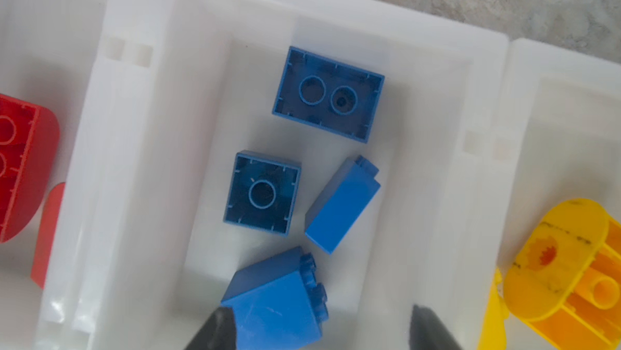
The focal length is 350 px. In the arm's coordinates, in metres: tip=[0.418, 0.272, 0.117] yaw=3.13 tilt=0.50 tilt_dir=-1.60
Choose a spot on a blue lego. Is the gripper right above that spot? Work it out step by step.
Blue lego: at (329, 93)
Where the gripper would land: (318, 248)
Gap right in the picture: about 0.006 m
Gap up in the picture: about 0.068 m
Picture right, in the arm's axes = (cos(yaw), sin(yaw)) = (cos(3.13), sin(3.13)) = (-1.000, 0.012)
Picture up, in the arm's axes = (-sin(yaw), cos(yaw)) = (-0.012, -1.000)
Move = gap right * picture right + gap up * picture up = 0.006 * (-1.000, 0.012) + 0.068 * (-0.012, -1.000) = (-0.007, -0.068) m
New position = tip + move = (0.418, 0.272) + (-0.007, -0.068) = (0.411, 0.204) m
Distance to move = sqrt((-0.007)^2 + (-0.068)^2) = 0.068 m
Lined up (within 0.02 m)? 0.068 >= 0.02, so no
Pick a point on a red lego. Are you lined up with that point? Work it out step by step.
Red lego: at (7, 152)
Where the gripper would land: (318, 248)
Gap right in the picture: about -0.151 m
Gap up in the picture: about 0.042 m
Picture right, in the arm's axes = (cos(yaw), sin(yaw)) = (cos(3.13), sin(3.13)) = (-1.000, 0.012)
Picture up, in the arm's axes = (-sin(yaw), cos(yaw)) = (-0.012, -1.000)
Move = gap right * picture right + gap up * picture up = -0.151 * (-1.000, 0.012) + 0.042 * (-0.012, -1.000) = (0.150, -0.044) m
New position = tip + move = (0.418, 0.272) + (0.150, -0.044) = (0.568, 0.228) m
Distance to move = sqrt(0.150^2 + (-0.044)^2) = 0.156 m
Lined up (within 0.02 m)? 0.156 >= 0.02, so no
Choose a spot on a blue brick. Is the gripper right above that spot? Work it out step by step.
Blue brick: at (343, 200)
Where the gripper would land: (318, 248)
Gap right in the picture: about 0.012 m
Gap up in the picture: about 0.021 m
Picture right, in the arm's axes = (cos(yaw), sin(yaw)) = (cos(3.13), sin(3.13)) = (-1.000, 0.012)
Picture up, in the arm's axes = (-sin(yaw), cos(yaw)) = (-0.012, -1.000)
Move = gap right * picture right + gap up * picture up = 0.012 * (-1.000, 0.012) + 0.021 * (-0.012, -1.000) = (-0.012, -0.021) m
New position = tip + move = (0.418, 0.272) + (-0.012, -0.021) = (0.406, 0.251) m
Distance to move = sqrt((-0.012)^2 + (-0.021)^2) = 0.024 m
Lined up (within 0.02 m)? 0.024 >= 0.02, so no
